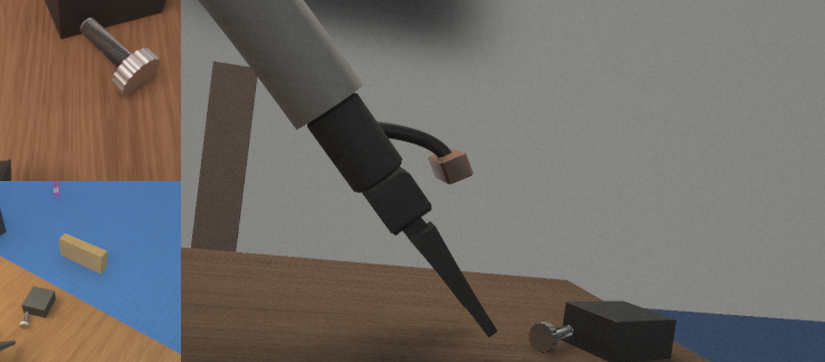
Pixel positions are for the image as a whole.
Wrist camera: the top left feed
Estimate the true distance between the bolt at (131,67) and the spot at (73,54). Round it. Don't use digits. Five centimetres
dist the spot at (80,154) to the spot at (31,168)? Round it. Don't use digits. Three centimetres
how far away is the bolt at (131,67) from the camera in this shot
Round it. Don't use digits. Sixteen centimetres
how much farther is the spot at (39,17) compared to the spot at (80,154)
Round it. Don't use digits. Five centimetres
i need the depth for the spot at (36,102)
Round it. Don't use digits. Eighteen centimetres
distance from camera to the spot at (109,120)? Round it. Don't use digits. Seventeen centimetres
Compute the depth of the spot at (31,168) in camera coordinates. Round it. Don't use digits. Fifteen centimetres
